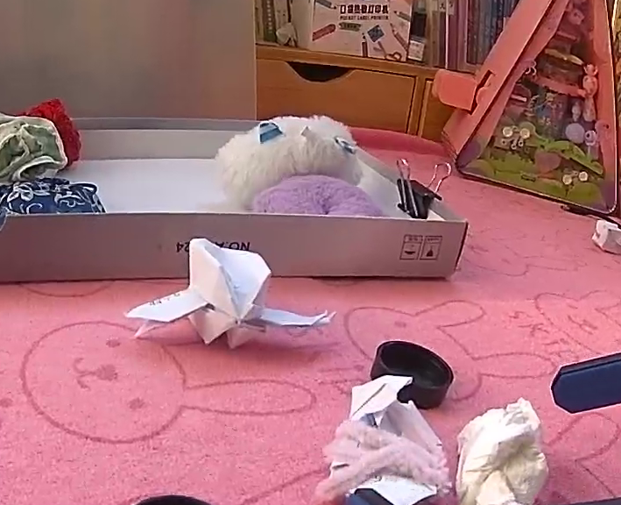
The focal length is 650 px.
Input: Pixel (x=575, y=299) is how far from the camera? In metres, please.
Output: 0.401
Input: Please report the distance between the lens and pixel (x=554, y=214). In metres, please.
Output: 0.586
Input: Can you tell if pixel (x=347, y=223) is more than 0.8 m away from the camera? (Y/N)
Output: N
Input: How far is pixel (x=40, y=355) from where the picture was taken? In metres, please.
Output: 0.238
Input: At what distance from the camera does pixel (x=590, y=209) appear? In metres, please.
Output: 0.629
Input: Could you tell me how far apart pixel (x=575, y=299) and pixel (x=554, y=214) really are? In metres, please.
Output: 0.204
